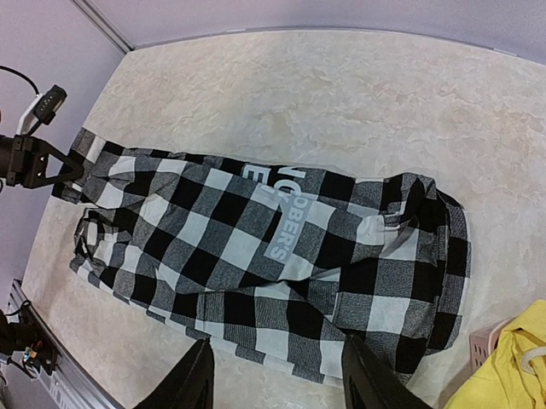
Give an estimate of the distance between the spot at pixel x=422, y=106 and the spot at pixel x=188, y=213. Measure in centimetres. About 33.8 cm, straight-line.
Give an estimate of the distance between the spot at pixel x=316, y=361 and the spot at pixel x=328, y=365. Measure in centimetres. About 1.4 cm, straight-line.
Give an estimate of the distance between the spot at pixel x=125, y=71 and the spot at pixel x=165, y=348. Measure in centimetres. About 66.0 cm, straight-line.
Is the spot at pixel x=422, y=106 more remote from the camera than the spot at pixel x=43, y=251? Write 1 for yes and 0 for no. 0
